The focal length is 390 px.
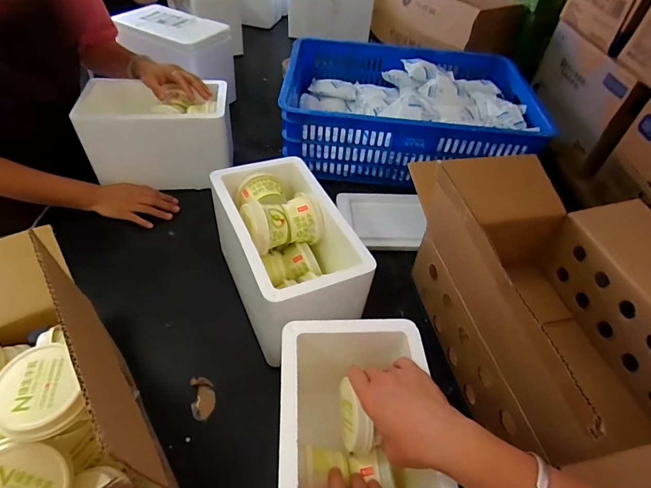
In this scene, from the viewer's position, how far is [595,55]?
0.88m

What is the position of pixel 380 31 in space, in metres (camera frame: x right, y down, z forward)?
(0.193, -0.742, 1.351)

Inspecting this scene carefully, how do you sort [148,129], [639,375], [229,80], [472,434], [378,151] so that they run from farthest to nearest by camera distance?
[229,80]
[378,151]
[148,129]
[639,375]
[472,434]

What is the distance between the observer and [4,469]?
33.4cm

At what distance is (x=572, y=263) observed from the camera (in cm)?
69.8

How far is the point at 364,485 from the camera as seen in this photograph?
0.41 m

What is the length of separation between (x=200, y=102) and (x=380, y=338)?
61.2cm

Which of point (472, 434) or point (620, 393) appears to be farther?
point (620, 393)

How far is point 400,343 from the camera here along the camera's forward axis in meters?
0.47

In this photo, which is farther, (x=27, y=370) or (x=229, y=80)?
(x=229, y=80)

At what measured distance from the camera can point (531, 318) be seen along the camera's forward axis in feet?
1.26

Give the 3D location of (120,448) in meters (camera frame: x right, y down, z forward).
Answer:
(-0.197, 0.196, 0.373)

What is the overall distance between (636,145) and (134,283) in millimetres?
1012

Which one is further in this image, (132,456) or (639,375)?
(639,375)

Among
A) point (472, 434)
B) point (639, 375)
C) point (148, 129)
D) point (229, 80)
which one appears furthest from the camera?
point (229, 80)

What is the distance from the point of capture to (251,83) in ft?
4.74

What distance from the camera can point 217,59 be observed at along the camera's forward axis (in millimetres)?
1007

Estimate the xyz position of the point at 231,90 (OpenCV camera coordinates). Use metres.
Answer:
(-0.268, -0.439, 1.108)

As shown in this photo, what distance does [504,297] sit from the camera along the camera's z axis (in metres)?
0.43

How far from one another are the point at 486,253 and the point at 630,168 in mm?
559

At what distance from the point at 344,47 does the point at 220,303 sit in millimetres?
812

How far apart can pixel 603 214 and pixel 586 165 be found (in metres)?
0.16

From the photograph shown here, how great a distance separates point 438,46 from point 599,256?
83.1cm
